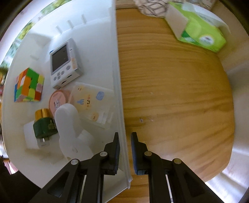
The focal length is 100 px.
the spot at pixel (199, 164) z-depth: 14.6 cm
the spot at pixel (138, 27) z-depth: 17.0 cm
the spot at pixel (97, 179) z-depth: 5.2 cm
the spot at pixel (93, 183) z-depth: 4.7 cm
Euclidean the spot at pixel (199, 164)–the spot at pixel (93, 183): 23.3 cm
